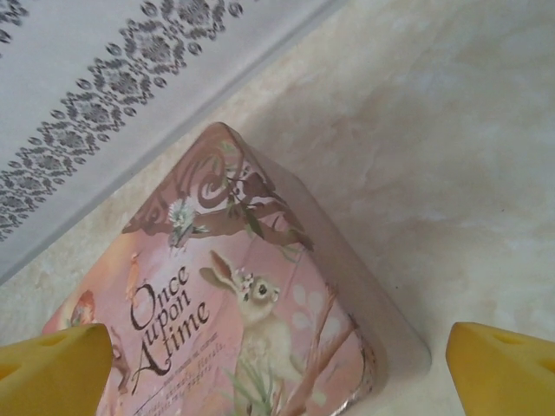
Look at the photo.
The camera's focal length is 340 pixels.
I need to know: is point (x=124, y=22) nearer the camera than point (x=159, y=197) is? True or false? -> False.
What depth would a depth sensor at the camera report for point (x=218, y=146)? No need to be exact. Tell me briefly. -> The camera sees point (x=218, y=146) at a depth of 21 centimeters.
i need the depth for point (x=347, y=290)
No need to be exact. Tell me briefly. -> In camera coordinates, point (x=347, y=290) has a depth of 14 centimeters.
what depth is point (x=169, y=100) at
No need to be exact. Tell me briefly. -> Point (x=169, y=100) has a depth from the camera of 41 centimeters.
If I'm looking through this camera, how far away is point (x=60, y=263)? No need to be exact. Tell me briefly. -> From where the picture was taken, point (x=60, y=263) is about 51 centimeters away.
camera to point (x=94, y=360) distance pls
No need to be exact. Tell me briefly. -> Seen from the camera, point (x=94, y=360) lies at a depth of 9 centimeters.
Please give distance of point (x=218, y=146) from point (x=347, y=290). No need to be exact. Tell me briefly. -> Point (x=347, y=290) lies at a distance from point (x=218, y=146) of about 12 centimeters.
